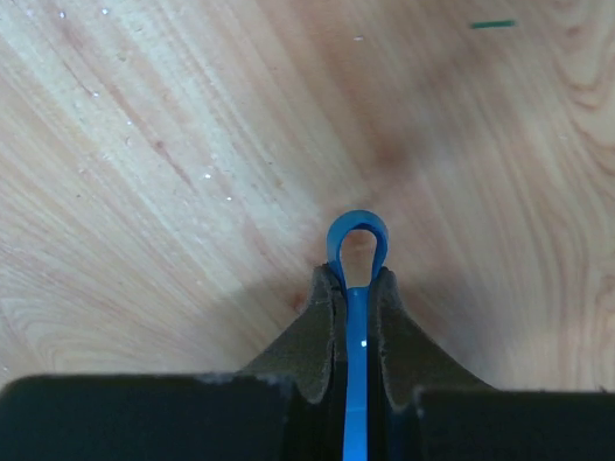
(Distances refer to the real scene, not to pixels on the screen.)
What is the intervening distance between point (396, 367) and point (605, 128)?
12.8cm

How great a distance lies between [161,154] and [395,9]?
8.2cm

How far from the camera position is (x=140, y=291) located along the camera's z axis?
0.190 m

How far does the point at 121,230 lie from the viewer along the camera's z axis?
0.575ft

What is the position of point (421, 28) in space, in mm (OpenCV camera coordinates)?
(32, -57, 139)

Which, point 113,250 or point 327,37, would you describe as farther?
point 113,250

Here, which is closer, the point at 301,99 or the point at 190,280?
the point at 301,99

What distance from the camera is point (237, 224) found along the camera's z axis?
175mm

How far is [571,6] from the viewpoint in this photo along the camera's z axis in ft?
0.445

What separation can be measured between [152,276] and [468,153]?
118 mm

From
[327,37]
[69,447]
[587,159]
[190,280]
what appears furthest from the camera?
[190,280]

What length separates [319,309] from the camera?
108mm

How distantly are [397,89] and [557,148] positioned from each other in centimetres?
6.0

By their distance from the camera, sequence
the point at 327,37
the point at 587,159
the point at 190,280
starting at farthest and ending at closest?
the point at 190,280 → the point at 587,159 → the point at 327,37

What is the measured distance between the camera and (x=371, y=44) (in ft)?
0.465

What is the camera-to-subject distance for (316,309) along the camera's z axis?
0.108 m

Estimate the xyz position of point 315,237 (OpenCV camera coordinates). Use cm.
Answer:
(0.3, 0.2, 17.9)

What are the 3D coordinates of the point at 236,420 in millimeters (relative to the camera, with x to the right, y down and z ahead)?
(-4, 12, 32)

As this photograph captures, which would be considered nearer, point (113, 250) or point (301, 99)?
point (301, 99)

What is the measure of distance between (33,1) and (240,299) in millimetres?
112

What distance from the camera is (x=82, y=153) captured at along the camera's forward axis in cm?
15.9

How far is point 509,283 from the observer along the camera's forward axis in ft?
0.632

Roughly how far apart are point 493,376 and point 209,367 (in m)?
0.125
